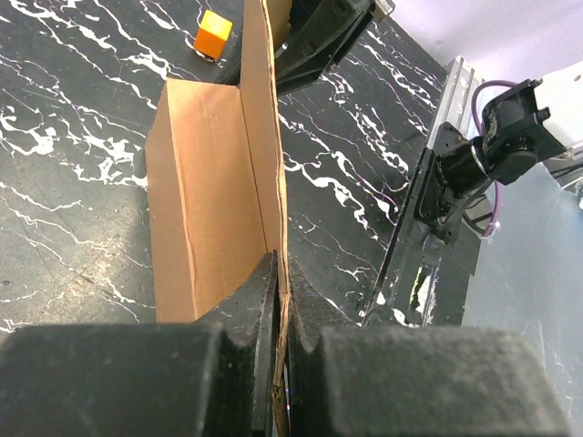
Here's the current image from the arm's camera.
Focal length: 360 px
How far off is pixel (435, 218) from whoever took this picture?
45.1 centimetres.
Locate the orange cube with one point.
(214, 35)
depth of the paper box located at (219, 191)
20.8 centimetres.
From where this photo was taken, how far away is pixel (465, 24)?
60.0 centimetres.
